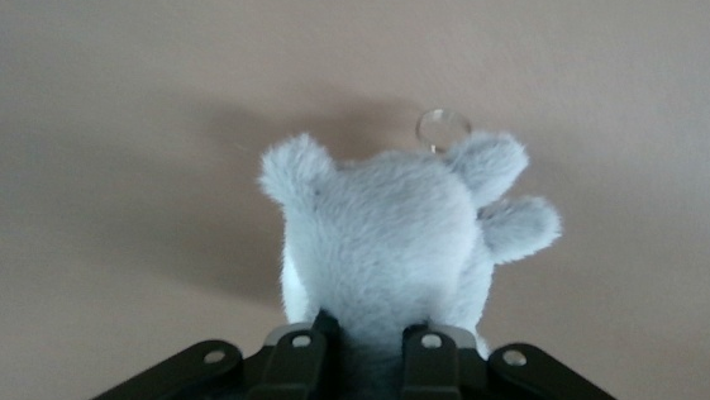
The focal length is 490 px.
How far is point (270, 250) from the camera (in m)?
0.233
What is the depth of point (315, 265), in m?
0.130
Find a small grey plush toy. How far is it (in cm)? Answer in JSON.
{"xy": [398, 237], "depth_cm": 12.9}
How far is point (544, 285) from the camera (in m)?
0.271
